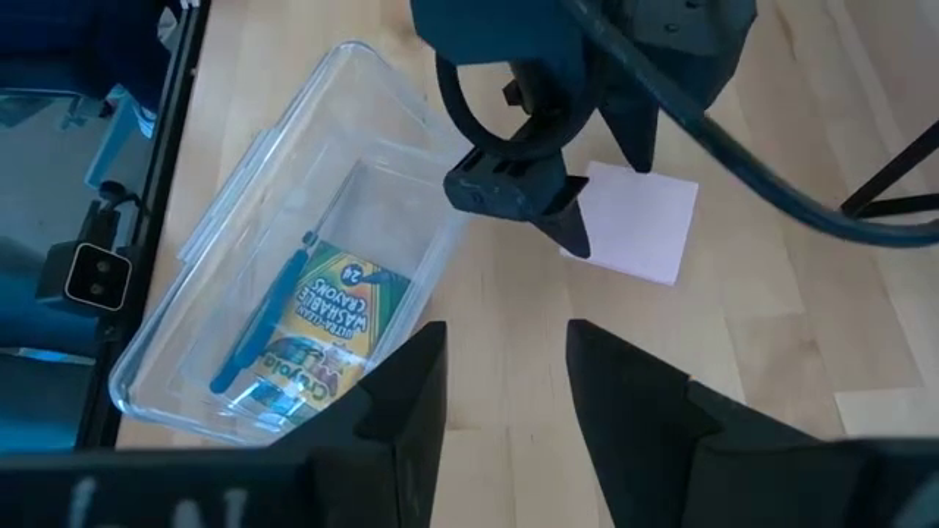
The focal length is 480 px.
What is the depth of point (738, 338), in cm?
29.6
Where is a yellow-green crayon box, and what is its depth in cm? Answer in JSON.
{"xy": [344, 302], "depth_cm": 31.4}
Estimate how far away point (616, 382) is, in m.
0.08
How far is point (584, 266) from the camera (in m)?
0.33
